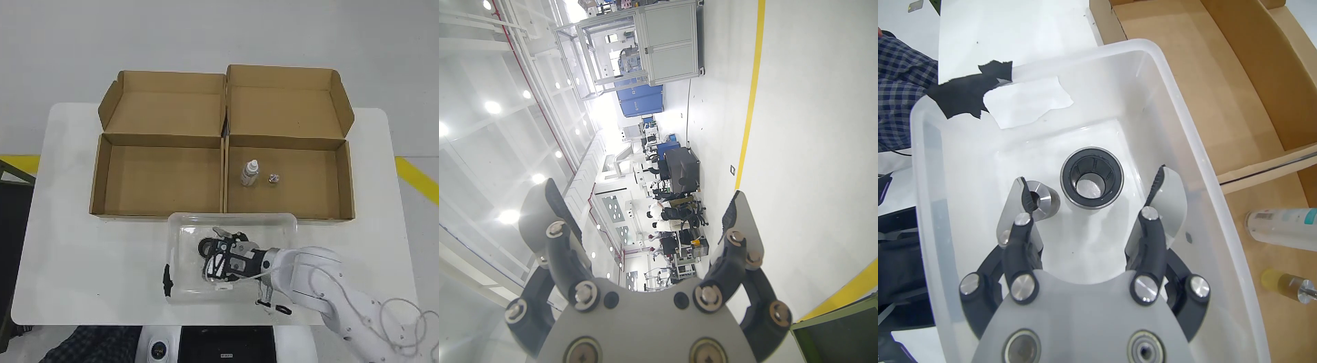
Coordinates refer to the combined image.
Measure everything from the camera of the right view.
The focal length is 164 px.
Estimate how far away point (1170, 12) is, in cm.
25.1
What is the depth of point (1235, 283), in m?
0.097
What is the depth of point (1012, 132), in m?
0.186
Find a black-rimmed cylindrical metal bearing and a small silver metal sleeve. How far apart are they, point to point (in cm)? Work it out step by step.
Black-rimmed cylindrical metal bearing: pixel (1114, 175), depth ≈ 13.2 cm
Small silver metal sleeve: pixel (1047, 202), depth ≈ 14.6 cm
Difference in the image plane ≈ 6.3 cm
Depth difference = 14.6 - 13.2 = 1.4 cm
Straight-line distance = sqrt(difference in the image plane^2 + depth difference^2) = sqrt(6.3^2 + 1.4^2) = 6.5 cm
